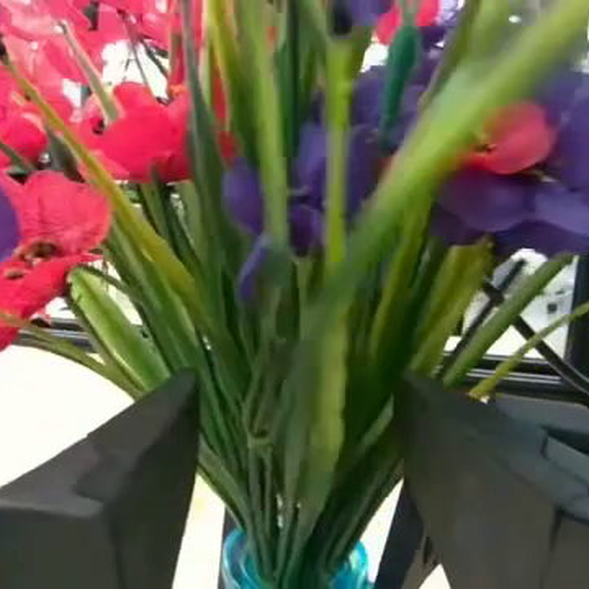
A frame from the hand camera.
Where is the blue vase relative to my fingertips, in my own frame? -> 1.5 centimeters left, 8.2 centimeters down and 3.4 centimeters forward to get there.
